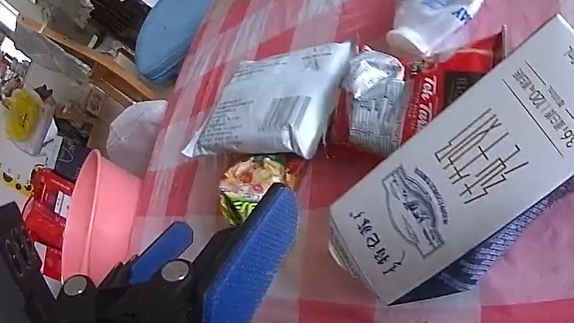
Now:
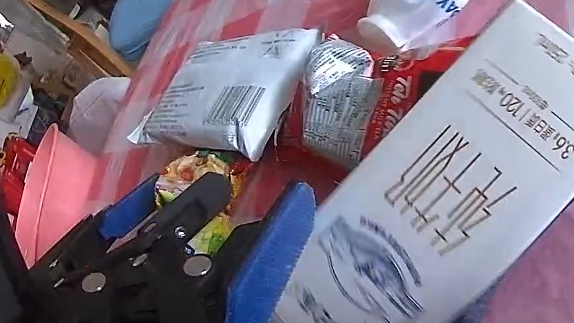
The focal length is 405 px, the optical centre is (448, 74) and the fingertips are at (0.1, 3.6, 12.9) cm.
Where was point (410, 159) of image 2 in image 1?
[456, 132]
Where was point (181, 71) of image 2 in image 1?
[227, 89]
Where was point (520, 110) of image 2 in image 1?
[543, 105]
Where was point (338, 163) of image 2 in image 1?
[381, 152]
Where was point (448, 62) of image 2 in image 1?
[468, 63]
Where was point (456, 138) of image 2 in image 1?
[493, 118]
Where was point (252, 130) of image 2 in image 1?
[303, 133]
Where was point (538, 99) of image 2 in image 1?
[557, 98]
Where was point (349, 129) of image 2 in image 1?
[389, 124]
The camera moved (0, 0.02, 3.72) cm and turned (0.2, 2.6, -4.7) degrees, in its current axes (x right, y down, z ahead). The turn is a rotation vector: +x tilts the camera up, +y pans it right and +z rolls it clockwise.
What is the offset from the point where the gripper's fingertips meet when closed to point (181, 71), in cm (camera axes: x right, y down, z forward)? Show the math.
Same point in image 1: (227, 89)
Lens distortion: too large to triangulate
Depth ≈ 23.1 cm
Right of the camera ≈ -18.0 cm
Down from the camera ≈ -0.2 cm
From the fingertips = (right, down, depth) - fingertips = (-18.0, -0.2, 23.1) - (0.1, 3.6, 12.9) = (-18.1, -3.8, 10.2) cm
Would the fingertips close on that exact spot? no
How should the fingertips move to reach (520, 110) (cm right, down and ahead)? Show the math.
Same point in image 1: (543, 105)
Lens distortion: small
Without the rotation = (543, 105) rotated by (-0.2, -2.6, 4.7) degrees = (521, 113)
Shift in y = 113 - 110 = 3 px, too small to triangulate
Depth ≈ 11.2 cm
Right of the camera = (x - centre x) × depth / focal length = (520 - 448) × 11.2 / 405 = 2.0 cm
Down from the camera = (y - centre y) × depth / focal length = (110 - 74) × 11.2 / 405 = 1.0 cm
From the fingertips = (right, down, depth) - fingertips = (2.0, 1.0, 11.2) - (0.1, 3.6, 12.9) = (1.9, -2.6, -1.7) cm
Would the fingertips close on that exact spot? no
